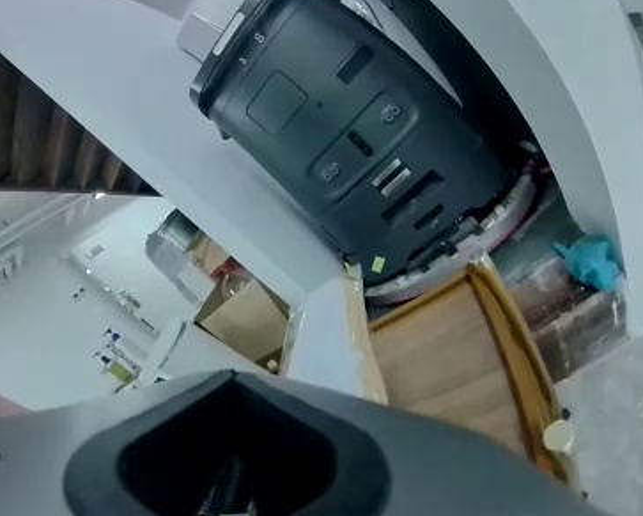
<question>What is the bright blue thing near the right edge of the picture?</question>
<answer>It is a crumpled blue item that looks like a plastic bag.</answer>
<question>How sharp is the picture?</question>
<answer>The picture is somewhat soft and blurry, with little fine detail.</answer>
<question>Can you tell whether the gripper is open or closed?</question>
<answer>No, it isn't clear</answer>
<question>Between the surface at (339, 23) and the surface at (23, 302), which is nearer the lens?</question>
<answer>In the depth comparison of the surface at (23, 302) and the surface at (339, 23), the closer one is the surface at (339, 23).</answer>
